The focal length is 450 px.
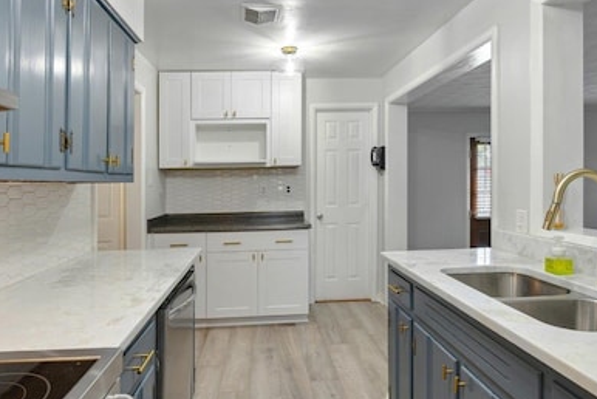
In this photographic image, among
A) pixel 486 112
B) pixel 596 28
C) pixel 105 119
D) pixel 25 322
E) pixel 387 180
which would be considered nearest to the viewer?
pixel 25 322

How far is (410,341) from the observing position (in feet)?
6.61

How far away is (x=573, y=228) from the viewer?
7.01ft

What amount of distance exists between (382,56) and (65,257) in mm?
3160

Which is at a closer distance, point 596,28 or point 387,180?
point 596,28

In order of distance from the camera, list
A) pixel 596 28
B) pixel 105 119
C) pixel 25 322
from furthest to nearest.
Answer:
pixel 596 28 → pixel 105 119 → pixel 25 322

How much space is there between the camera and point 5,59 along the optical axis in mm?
1292

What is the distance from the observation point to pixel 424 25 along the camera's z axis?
3.38 metres

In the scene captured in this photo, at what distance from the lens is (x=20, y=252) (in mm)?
1821

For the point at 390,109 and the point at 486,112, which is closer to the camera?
the point at 390,109

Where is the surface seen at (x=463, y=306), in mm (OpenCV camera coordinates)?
(521, 342, 1409)

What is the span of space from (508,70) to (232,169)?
2929 millimetres

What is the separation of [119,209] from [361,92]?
280cm

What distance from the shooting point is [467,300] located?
143 cm

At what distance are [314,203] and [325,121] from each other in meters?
0.91

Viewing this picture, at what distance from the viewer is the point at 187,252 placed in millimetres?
2567

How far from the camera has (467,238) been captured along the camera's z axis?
6404 mm

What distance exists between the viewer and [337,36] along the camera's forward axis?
11.8ft

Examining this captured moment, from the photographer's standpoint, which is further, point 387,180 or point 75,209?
point 387,180

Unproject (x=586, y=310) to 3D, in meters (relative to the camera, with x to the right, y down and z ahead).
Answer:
(1.00, 0.39, 1.55)

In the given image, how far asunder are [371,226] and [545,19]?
3032mm

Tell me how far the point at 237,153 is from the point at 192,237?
1098mm

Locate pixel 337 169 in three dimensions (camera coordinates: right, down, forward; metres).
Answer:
(0.43, -0.33, 4.96)
